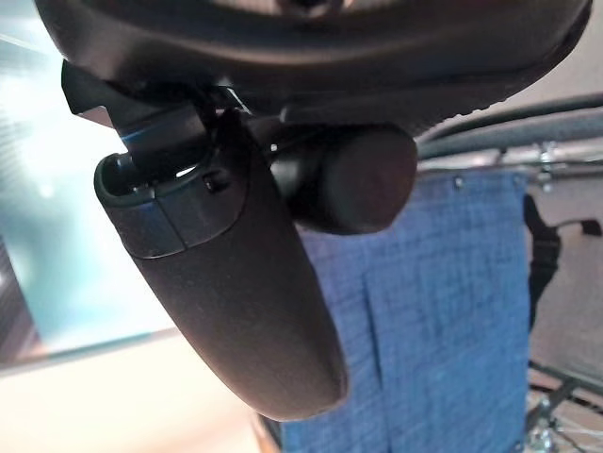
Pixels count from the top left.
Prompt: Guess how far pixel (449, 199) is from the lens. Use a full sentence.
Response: The estimated depth of pixel (449, 199) from the camera is 12.8 in.

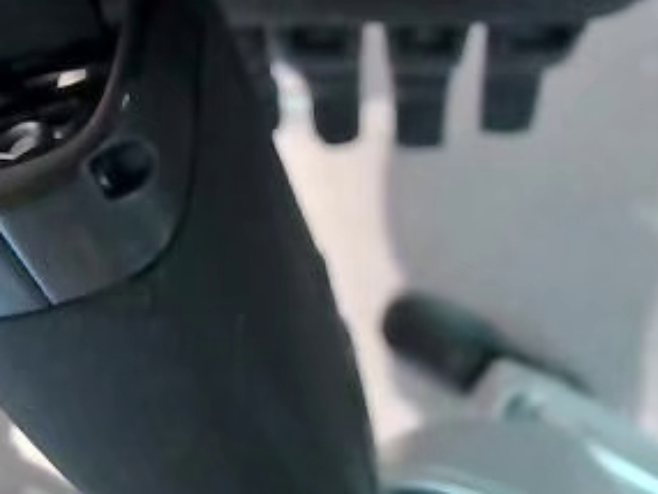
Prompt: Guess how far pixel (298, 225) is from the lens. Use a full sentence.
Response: The estimated depth of pixel (298, 225) from the camera is 2.8 in.

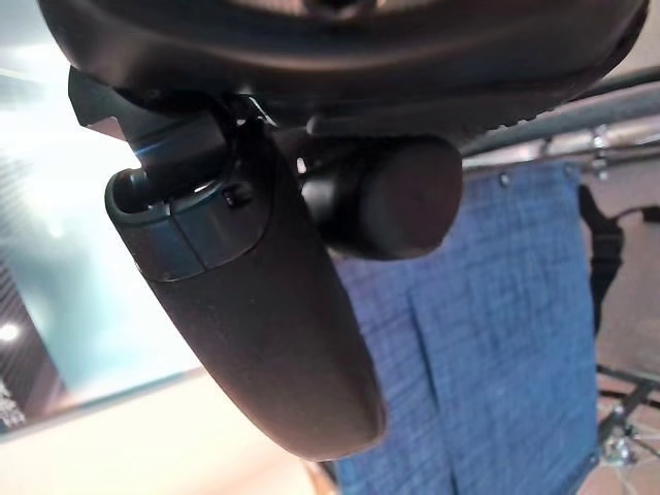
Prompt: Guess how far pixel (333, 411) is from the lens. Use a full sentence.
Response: The estimated depth of pixel (333, 411) from the camera is 2.6 in.

